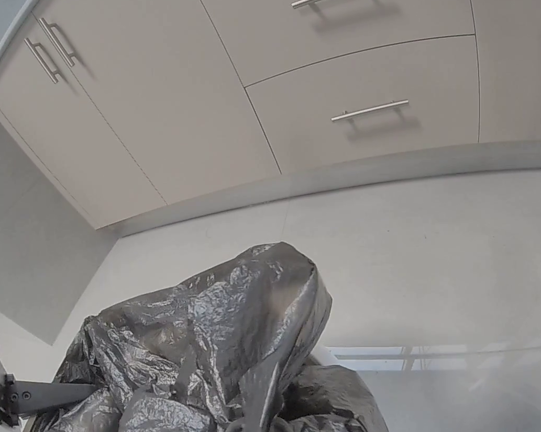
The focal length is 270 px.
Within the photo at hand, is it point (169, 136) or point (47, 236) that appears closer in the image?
point (169, 136)

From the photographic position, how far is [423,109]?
0.50m

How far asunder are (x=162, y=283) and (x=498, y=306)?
78.7 cm

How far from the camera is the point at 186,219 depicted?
3.047 ft

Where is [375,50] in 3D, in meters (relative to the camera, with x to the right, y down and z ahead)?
(0.189, -0.306, 0.459)

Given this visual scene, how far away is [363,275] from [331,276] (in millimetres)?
62

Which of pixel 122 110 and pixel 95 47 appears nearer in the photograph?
pixel 95 47

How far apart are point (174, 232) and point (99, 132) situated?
39.9cm

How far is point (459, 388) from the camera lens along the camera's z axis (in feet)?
0.92

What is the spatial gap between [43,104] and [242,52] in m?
0.59

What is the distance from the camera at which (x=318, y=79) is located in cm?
51.7

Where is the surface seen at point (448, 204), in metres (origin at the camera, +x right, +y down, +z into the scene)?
(0.400, -0.042, 0.562)

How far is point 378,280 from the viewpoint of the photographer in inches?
18.75

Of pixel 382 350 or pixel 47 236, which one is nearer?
pixel 382 350

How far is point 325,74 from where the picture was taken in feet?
1.67

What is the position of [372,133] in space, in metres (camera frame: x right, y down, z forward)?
(0.214, -0.179, 0.564)

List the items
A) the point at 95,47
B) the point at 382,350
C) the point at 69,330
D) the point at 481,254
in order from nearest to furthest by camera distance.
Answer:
the point at 382,350
the point at 481,254
the point at 95,47
the point at 69,330

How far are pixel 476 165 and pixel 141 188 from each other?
3.009 ft

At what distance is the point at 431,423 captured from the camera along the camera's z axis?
0.26 metres

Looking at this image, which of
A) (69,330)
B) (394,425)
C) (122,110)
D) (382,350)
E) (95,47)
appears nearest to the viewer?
(394,425)

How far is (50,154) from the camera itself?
74.1 cm

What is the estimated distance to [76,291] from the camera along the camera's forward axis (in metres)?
0.83

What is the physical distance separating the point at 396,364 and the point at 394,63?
20.37 inches
